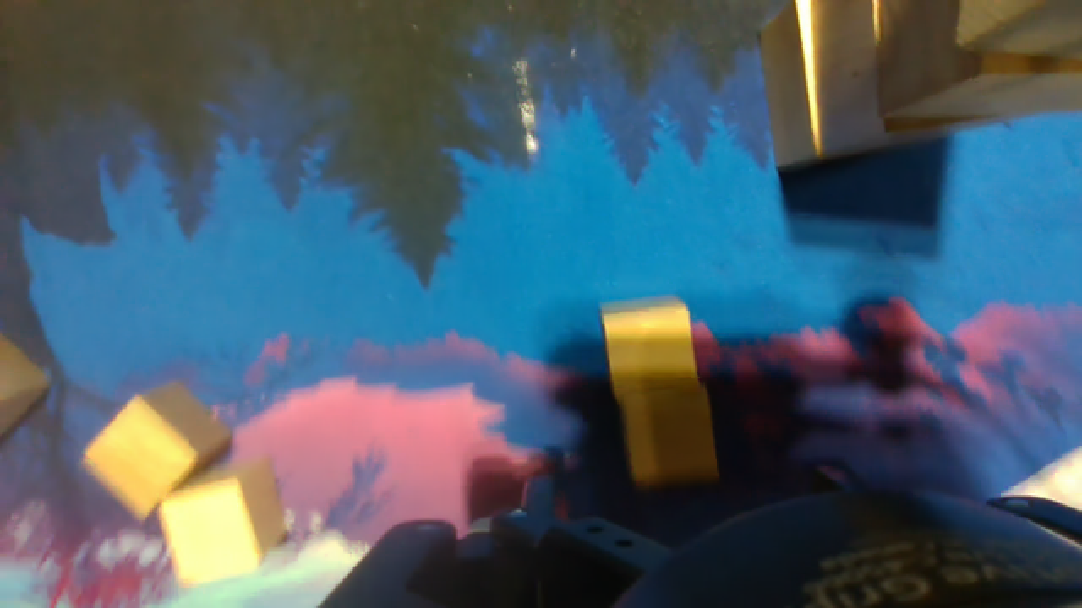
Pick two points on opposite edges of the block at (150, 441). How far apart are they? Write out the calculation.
Actual span: about 3.3 cm
Edges: (120, 411), (187, 478)
Span in the image = sqrt((187 - 120)^2 + (478 - 411)^2) = 95 px
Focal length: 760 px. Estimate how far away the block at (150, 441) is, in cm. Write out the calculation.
Depth = focal length * actual span / span in the image = 760 * 3.3 / 95 = 26.4 cm
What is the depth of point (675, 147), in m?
0.290
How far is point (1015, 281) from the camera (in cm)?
29.5
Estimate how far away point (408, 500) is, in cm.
30.2
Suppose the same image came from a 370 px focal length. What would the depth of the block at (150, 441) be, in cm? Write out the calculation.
Depth = focal length * actual span / span in the image = 370 * 3.3 / 95 = 12.9 cm
